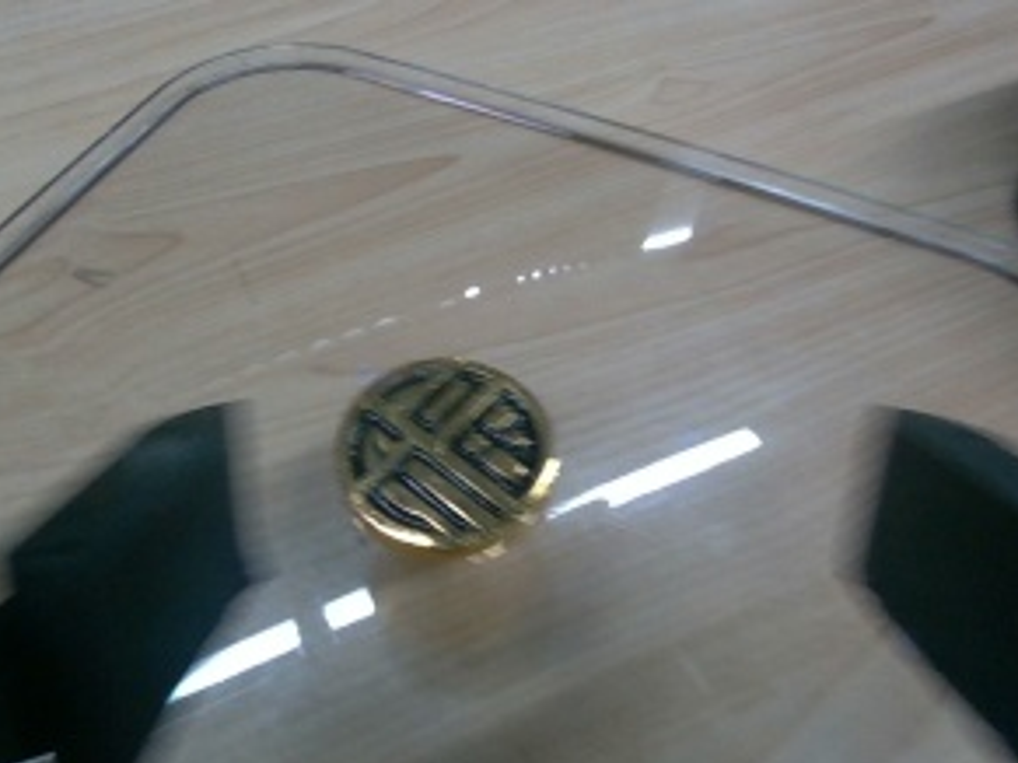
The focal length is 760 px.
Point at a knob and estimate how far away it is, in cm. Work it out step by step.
Location: (453, 453)
Edges: (343, 487), (548, 428)
Size in pixels = sqrt((548 - 343)^2 + (487 - 428)^2) = 213 px
Physical size: about 3.2 cm
Depth = focal length * physical size / size in pixels = 760 * 3.2 / 213 = 11.4 cm
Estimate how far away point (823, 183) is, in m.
0.200
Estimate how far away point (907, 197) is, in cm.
19.9
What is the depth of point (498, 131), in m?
0.207
